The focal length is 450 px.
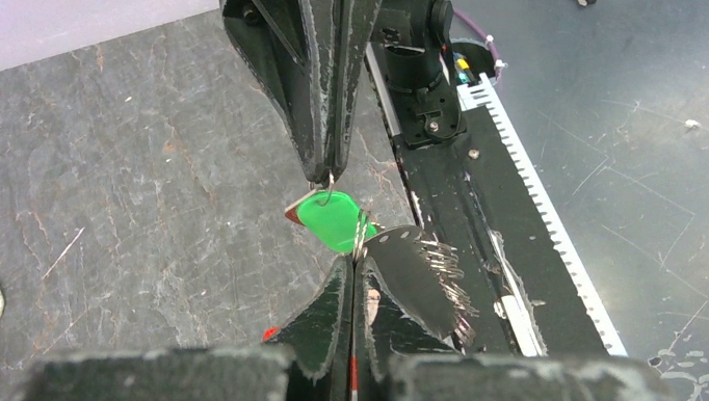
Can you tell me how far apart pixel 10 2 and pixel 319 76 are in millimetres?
769

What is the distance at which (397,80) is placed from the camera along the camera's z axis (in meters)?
0.510

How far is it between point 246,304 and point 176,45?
1.429ft

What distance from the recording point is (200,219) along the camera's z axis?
50.0 cm

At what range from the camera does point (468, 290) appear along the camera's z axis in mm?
409

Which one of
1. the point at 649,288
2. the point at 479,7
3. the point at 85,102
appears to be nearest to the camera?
the point at 649,288

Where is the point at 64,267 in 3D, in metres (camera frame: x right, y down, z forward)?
(-0.321, 0.075, 0.498)

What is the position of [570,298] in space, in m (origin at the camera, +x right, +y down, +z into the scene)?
(0.188, 0.086, 0.385)

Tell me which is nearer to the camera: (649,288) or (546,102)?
(649,288)

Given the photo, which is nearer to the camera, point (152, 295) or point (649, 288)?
point (649, 288)

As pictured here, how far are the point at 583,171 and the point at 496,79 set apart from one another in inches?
6.08

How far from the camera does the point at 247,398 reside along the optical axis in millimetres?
31

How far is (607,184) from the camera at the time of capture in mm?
436

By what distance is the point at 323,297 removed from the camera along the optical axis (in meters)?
0.106

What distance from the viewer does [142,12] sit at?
723 millimetres

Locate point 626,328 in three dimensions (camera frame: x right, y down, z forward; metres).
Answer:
(0.226, 0.107, 0.366)

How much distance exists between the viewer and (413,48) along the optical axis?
0.454 meters

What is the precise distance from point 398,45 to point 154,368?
453mm

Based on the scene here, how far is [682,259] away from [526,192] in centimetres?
14.3

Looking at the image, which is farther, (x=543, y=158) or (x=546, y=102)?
(x=546, y=102)

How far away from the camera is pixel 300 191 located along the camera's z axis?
49.3 cm

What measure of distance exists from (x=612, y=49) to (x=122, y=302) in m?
0.615

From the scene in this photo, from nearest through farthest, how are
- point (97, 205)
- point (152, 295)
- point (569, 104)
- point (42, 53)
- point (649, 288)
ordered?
1. point (649, 288)
2. point (152, 295)
3. point (569, 104)
4. point (97, 205)
5. point (42, 53)
